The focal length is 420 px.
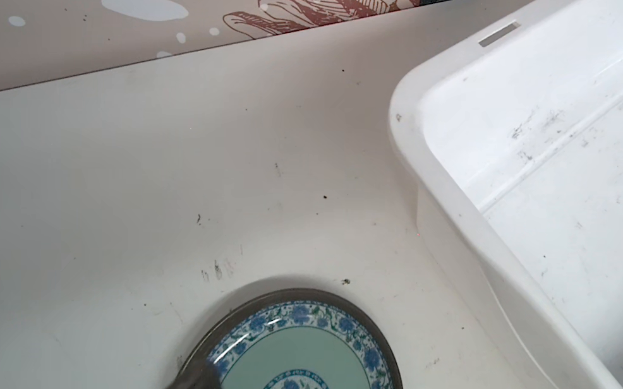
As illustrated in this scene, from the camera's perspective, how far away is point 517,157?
367 mm

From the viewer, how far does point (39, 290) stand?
37.7 cm

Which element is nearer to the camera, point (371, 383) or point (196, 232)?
point (371, 383)

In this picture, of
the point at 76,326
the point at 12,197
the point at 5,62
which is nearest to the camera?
the point at 76,326

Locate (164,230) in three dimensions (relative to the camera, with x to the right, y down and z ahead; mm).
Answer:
(-109, 23, 385)

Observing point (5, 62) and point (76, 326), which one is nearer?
point (76, 326)

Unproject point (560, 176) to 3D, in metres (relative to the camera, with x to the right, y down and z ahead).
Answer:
(0.231, -0.013, 0.356)

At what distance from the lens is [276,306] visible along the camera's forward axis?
33.7 centimetres

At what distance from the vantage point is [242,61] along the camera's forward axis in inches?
17.75

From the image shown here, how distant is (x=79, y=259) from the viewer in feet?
1.257

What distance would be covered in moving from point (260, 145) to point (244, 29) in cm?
13.5

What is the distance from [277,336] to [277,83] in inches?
8.71

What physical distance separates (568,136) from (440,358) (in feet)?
0.763

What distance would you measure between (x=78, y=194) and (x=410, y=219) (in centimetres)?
26.9

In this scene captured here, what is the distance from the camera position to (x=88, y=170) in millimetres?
414

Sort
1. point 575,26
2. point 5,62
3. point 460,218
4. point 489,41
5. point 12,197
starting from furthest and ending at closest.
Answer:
point 5,62 > point 12,197 > point 575,26 > point 489,41 > point 460,218

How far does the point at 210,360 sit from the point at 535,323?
22.3 cm

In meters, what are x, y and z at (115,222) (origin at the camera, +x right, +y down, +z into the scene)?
(-0.145, 0.017, 0.392)

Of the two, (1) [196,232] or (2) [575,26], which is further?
(1) [196,232]

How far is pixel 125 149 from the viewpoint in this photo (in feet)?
1.377

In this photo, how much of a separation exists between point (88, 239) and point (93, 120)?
10.7cm

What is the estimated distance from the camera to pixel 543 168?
0.361m

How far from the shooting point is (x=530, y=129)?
1.227 ft
